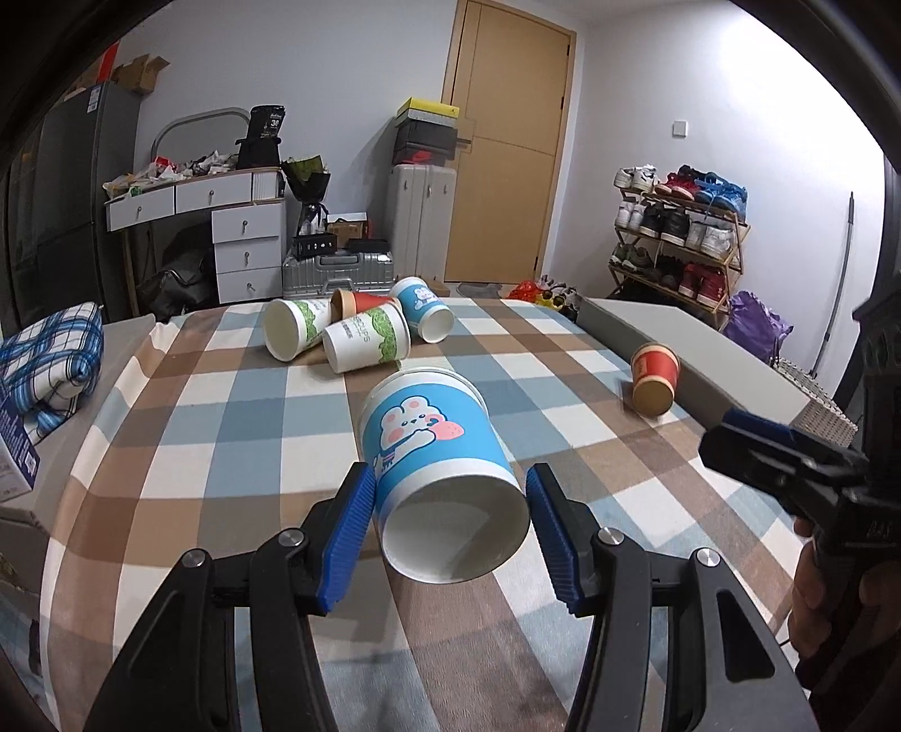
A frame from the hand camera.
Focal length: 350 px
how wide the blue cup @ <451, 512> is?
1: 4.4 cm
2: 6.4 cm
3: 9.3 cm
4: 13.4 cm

1

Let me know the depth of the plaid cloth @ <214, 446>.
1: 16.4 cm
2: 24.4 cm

2

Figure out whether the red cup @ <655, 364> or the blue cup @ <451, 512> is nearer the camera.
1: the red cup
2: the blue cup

2

